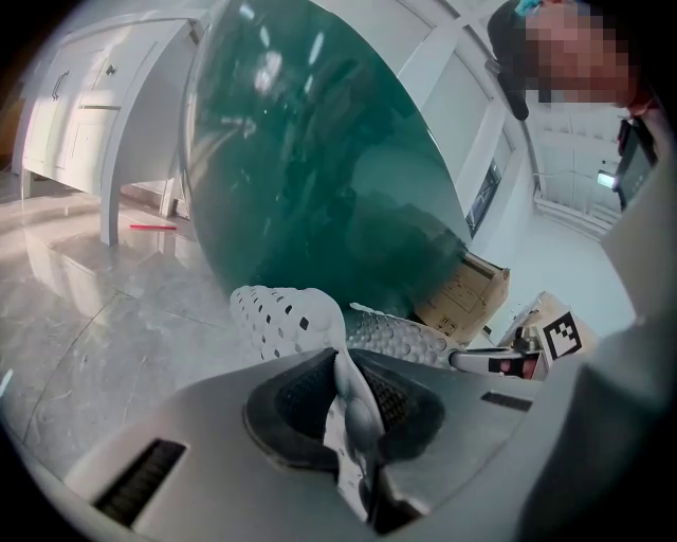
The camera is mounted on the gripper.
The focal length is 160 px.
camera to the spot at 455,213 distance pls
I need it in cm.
36.7 centimetres
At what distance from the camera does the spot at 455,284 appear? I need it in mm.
727 millimetres
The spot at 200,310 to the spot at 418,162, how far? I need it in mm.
583 millimetres
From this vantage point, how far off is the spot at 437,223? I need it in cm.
36.8 centimetres
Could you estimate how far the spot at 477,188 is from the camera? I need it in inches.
43.2 inches
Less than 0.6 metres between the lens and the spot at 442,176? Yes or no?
yes
